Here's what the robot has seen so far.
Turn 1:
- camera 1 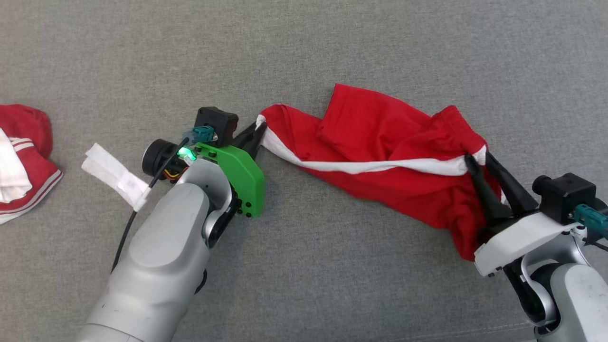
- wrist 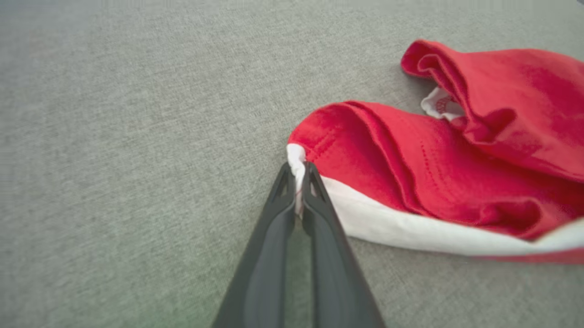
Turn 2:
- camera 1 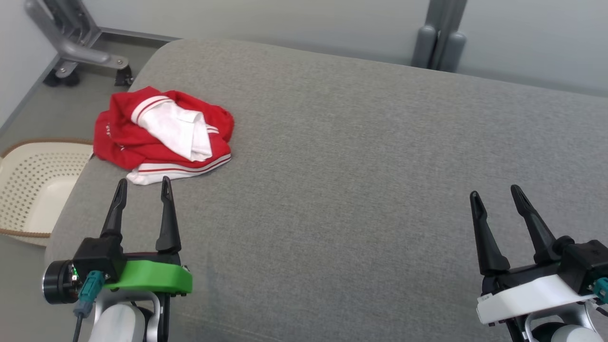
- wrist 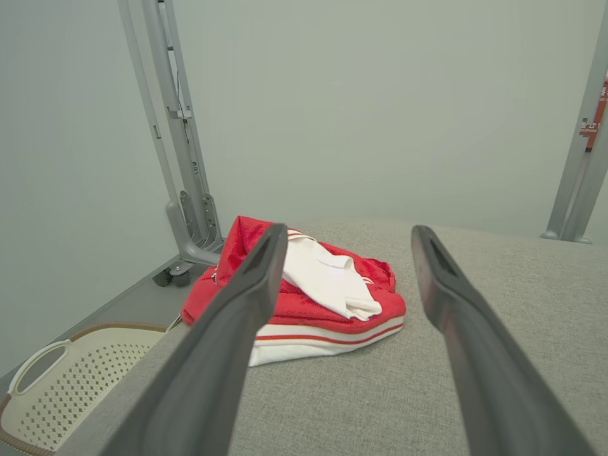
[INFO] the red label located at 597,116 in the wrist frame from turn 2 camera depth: 531 mm.
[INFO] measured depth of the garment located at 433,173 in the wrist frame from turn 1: 97 mm.
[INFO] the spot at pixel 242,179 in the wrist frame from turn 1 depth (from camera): 98 mm.
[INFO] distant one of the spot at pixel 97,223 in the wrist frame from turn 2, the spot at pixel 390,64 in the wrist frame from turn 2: The spot at pixel 97,223 in the wrist frame from turn 2.
